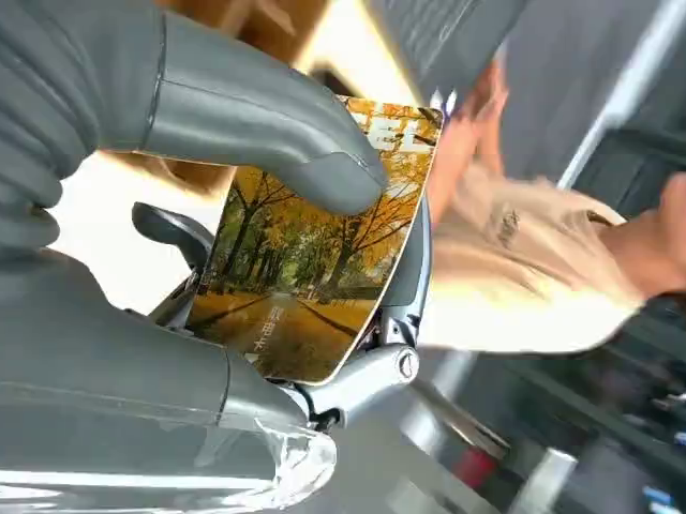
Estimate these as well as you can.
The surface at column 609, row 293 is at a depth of 54.8 cm.
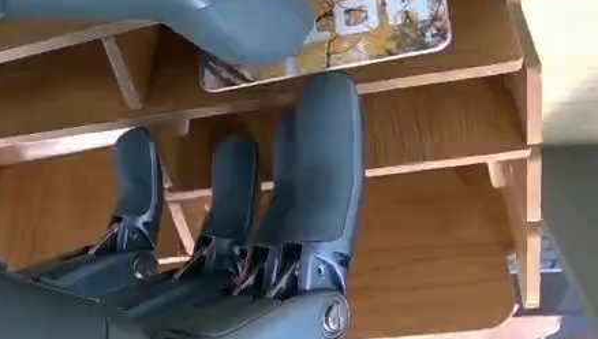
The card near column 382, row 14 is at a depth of 13.4 cm.
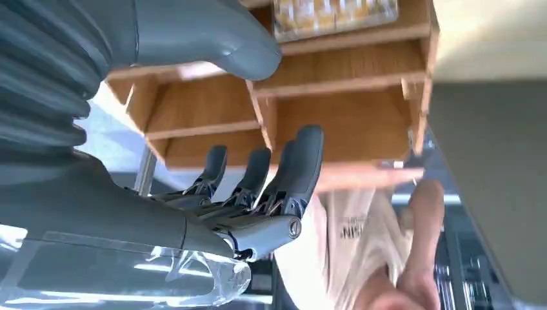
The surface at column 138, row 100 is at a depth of 22.4 cm.
